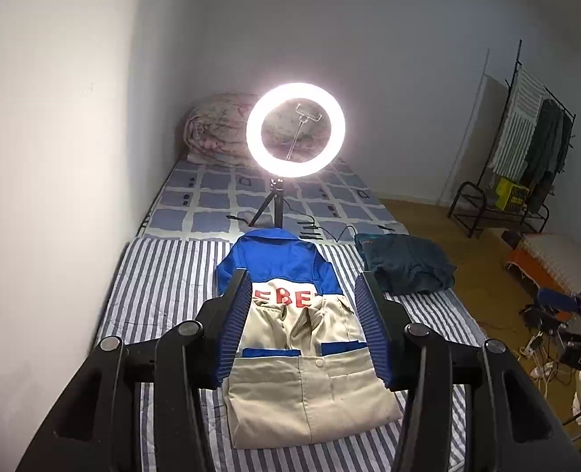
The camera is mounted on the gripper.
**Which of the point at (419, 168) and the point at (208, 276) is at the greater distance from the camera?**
the point at (419, 168)

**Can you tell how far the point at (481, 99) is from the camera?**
about 75in

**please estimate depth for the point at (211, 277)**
about 27in

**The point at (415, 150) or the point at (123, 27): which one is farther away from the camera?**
the point at (415, 150)

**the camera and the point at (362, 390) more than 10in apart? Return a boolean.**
true

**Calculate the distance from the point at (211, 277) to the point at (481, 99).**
about 108in

